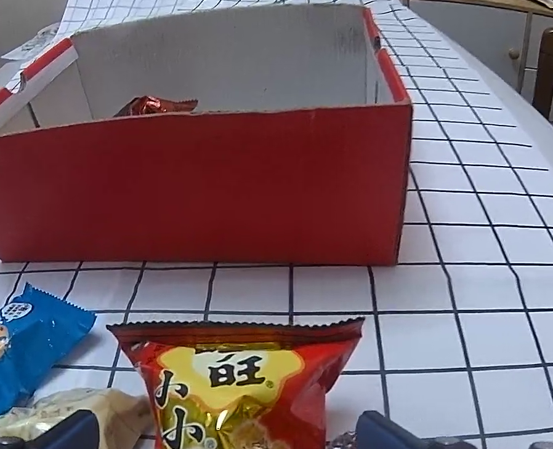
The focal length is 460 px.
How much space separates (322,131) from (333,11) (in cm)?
21.6

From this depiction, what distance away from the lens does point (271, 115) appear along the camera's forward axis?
207mm

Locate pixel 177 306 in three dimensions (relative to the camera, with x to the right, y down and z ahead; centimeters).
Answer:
(-5.8, 4.7, 26.0)

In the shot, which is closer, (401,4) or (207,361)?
(207,361)

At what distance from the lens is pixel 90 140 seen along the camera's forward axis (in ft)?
0.729

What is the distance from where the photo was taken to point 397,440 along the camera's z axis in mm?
100

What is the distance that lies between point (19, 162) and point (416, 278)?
24.4 centimetres

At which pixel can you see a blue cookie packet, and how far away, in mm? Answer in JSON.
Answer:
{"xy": [15, 347], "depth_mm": 206}

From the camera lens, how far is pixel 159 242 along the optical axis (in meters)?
0.277

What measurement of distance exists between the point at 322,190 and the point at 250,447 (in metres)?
0.138

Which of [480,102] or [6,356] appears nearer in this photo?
[6,356]

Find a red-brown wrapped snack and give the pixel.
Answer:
(148,106)

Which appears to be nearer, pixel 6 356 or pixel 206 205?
pixel 6 356

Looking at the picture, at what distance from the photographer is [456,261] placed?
0.277m

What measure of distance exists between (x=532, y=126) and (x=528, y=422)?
0.335 m

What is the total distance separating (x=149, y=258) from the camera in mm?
289

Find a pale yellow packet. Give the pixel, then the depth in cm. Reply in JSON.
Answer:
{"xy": [109, 419], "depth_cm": 16.5}

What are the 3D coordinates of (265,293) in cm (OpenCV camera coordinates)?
(-0.7, 4.0, 26.4)

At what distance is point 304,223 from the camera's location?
0.836ft

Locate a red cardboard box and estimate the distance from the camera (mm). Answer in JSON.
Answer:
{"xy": [190, 198], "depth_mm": 248}

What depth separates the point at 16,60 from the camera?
0.780m

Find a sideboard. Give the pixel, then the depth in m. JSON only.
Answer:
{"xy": [504, 7], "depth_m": 0.805}
